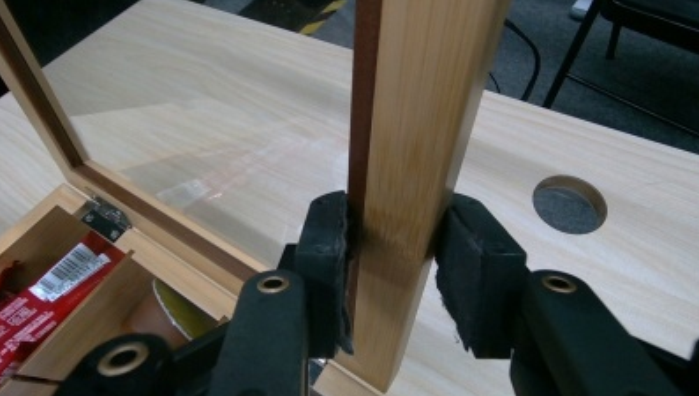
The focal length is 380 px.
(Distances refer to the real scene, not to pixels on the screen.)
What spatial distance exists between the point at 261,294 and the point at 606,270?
0.256 metres

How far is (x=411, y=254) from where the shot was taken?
0.089 meters

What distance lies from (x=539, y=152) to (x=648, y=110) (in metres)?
1.057

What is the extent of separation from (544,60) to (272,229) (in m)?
1.267

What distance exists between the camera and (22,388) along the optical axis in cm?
18.4

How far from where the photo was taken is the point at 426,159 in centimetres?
7.1

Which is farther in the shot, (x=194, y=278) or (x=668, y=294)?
(x=668, y=294)

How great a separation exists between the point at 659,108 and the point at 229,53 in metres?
1.232

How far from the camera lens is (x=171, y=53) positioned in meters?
0.426

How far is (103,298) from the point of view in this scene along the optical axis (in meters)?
0.200

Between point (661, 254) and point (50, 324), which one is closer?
point (50, 324)

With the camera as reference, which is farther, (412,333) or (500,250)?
(412,333)

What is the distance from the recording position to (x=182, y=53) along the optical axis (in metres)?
0.424

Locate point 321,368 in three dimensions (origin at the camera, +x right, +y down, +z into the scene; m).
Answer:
(-0.012, 0.073, 0.164)

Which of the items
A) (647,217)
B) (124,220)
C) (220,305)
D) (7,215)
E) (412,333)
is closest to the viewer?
(220,305)

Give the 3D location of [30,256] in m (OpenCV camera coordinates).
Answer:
(-0.187, 0.034, 0.228)

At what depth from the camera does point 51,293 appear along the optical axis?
211 millimetres

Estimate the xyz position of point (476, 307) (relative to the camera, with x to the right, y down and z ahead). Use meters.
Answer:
(0.025, 0.021, 0.074)

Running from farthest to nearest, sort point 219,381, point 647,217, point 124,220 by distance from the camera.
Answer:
point 647,217
point 124,220
point 219,381

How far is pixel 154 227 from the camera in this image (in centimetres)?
20.0

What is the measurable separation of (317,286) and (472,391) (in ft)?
0.617

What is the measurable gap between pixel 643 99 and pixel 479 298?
54.03 inches

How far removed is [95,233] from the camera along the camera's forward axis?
23.1cm
